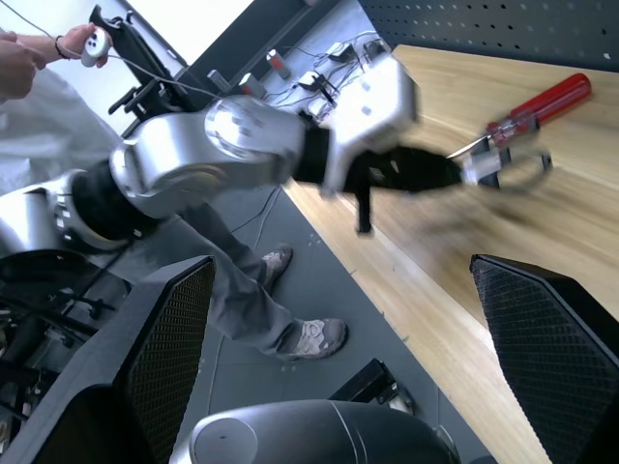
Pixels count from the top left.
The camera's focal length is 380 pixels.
Looking through the camera, pixel (278, 359) is about 1247 millimeters away.
The actual distance between pixel (294, 170) and pixel (182, 331) is close to 211 millimeters.
The depth of pixel (280, 429) exceeds that of pixel (279, 181) by 76 millimeters.
